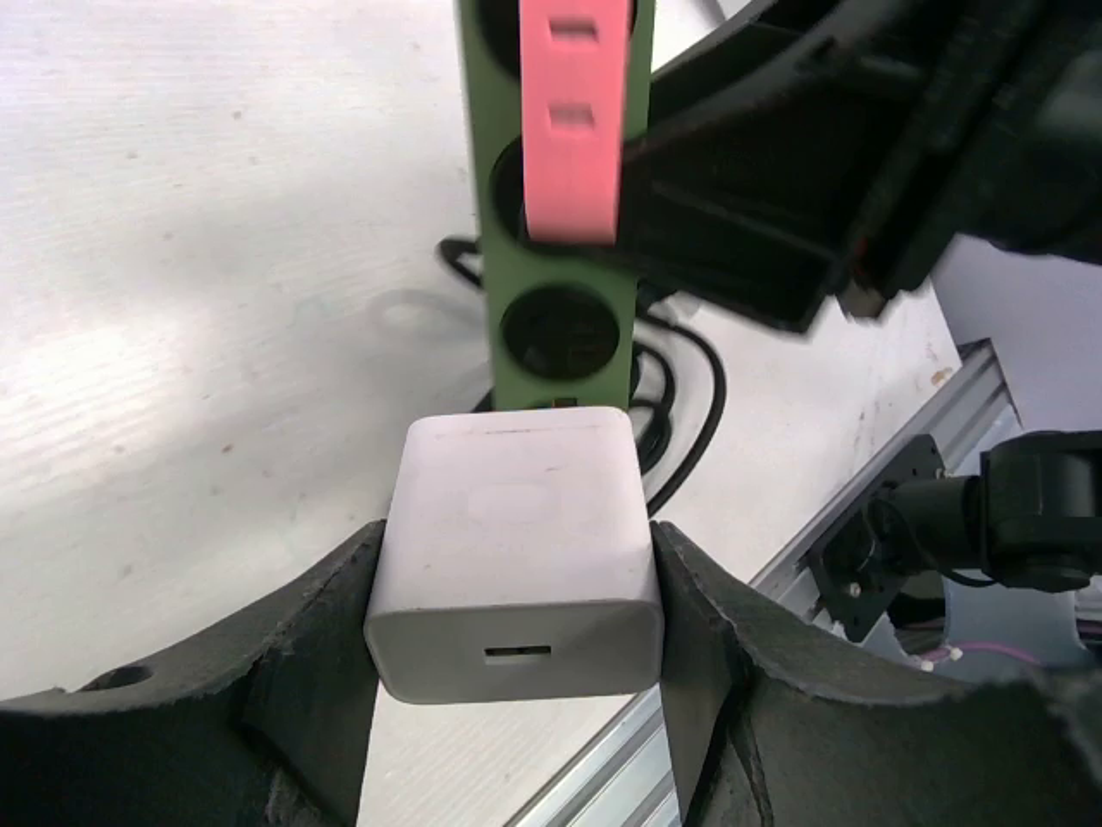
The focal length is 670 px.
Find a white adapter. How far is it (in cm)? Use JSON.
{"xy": [513, 593], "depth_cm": 11.6}
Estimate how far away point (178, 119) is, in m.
0.250
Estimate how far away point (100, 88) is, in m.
0.236
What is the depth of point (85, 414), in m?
0.217
